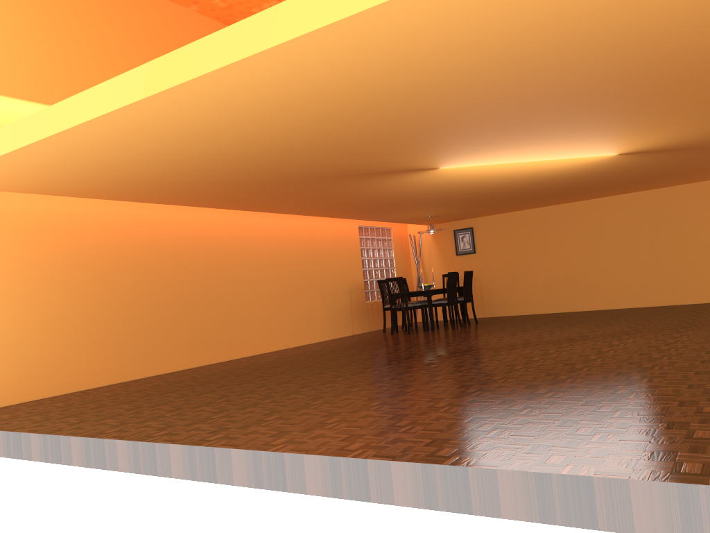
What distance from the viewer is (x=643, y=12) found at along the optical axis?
2.64 m

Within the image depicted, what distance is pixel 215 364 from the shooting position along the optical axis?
6.97 meters

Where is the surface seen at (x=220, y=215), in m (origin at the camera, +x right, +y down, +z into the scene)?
(-1.62, -0.61, 7.37)

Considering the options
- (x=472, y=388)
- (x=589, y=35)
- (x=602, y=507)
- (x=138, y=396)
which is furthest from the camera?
(x=138, y=396)

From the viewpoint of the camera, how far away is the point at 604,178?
745 cm

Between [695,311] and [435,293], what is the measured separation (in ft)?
10.7

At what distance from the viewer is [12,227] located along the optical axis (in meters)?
5.30

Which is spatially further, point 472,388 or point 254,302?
point 254,302

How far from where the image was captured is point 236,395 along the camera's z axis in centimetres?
441

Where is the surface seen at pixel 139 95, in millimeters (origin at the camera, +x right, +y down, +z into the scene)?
(-1081, -858, 3087)

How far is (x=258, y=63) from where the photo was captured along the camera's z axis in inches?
109

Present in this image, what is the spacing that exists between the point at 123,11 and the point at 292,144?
3530mm

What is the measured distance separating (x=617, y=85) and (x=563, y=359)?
6.52 feet

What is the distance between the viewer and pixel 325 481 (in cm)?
249

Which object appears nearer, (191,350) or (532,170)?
(532,170)

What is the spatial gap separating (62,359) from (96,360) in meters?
0.35

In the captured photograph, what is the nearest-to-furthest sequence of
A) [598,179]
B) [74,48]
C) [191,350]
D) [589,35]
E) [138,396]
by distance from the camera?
[589,35]
[138,396]
[74,48]
[191,350]
[598,179]

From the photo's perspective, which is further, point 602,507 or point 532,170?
point 532,170

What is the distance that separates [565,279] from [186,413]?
741 centimetres

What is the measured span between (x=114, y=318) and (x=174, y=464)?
11.2 feet

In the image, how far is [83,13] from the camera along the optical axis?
6111 mm

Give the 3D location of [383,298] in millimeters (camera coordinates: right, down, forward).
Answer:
(423, 486, 9267)

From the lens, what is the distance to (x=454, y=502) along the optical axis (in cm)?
218
